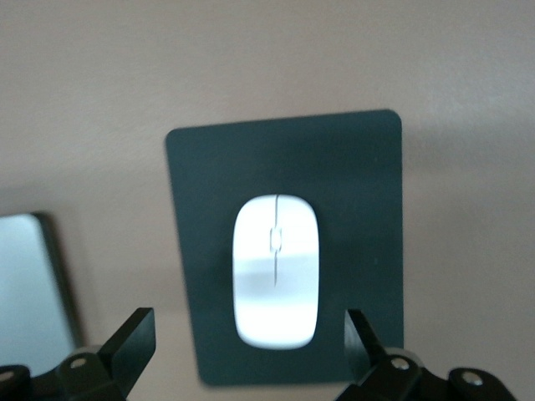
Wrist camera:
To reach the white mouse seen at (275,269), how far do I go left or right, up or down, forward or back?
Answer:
right 1.4 cm, up 1.6 cm and forward 4.8 cm
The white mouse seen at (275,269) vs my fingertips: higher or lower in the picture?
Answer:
higher
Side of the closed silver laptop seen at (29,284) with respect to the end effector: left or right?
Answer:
left
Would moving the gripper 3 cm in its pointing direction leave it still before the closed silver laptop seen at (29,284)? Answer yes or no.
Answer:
yes
